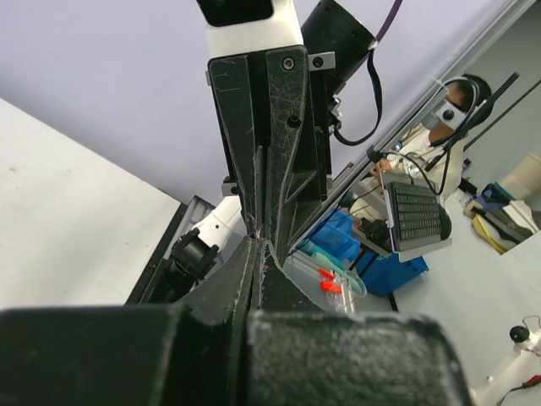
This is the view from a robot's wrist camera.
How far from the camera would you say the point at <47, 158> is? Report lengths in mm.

roughly 720 millimetres

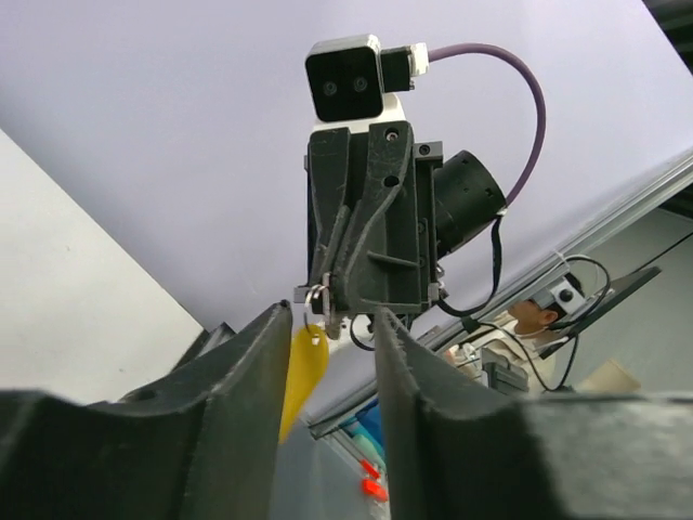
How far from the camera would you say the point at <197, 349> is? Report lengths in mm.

roughly 773 millimetres

